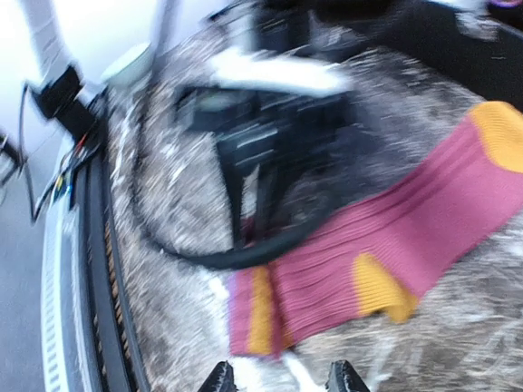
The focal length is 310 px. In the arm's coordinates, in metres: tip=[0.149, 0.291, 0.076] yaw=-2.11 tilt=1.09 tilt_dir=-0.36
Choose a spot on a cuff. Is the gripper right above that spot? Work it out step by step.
Cuff: at (253, 310)
Going straight down, the gripper lands at: (325, 388)
Offset right in the image: about -0.032 m
Offset up in the image: about 0.042 m
Image right, in the arm's axes = (cos(yaw), sin(yaw)) = (cos(-2.11), sin(-2.11)) = (-0.513, -0.858)
Image up, in the arm's axes = (-sin(yaw), cos(yaw)) = (0.858, -0.513)
Move = offset right * image right + offset up * image up = -0.032 * (-0.513, -0.858) + 0.042 * (0.858, -0.513) = (0.052, 0.006) m
Goal = tip + move = (0.149, 0.291) + (0.052, 0.006) = (0.201, 0.297) m
Length of the move = sqrt(0.052^2 + 0.006^2) = 0.052 m
Lined up (within 0.02 m)? 0.052 >= 0.02, so no
